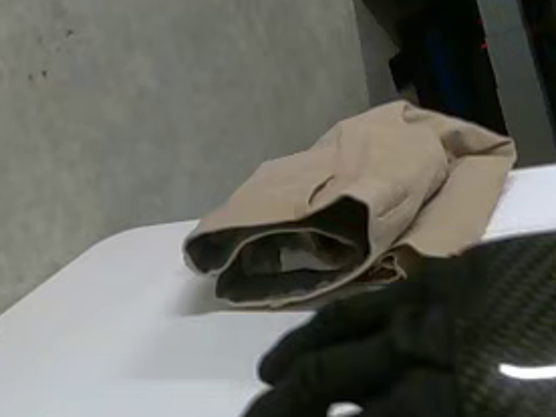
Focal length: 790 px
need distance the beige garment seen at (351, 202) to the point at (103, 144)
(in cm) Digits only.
49.9

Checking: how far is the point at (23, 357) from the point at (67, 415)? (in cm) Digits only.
14.6

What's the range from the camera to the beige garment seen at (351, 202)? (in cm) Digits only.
56.6

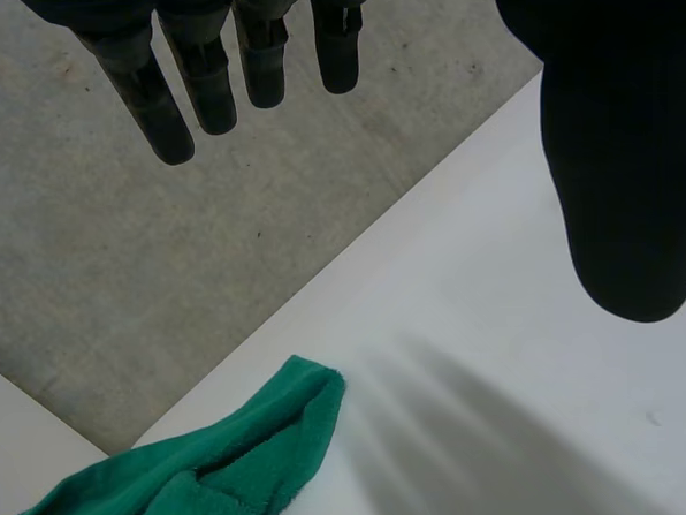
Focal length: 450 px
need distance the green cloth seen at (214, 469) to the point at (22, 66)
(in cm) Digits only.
52.4

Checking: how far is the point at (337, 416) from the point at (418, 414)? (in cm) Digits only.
7.6

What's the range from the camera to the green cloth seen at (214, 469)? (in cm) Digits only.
31.5

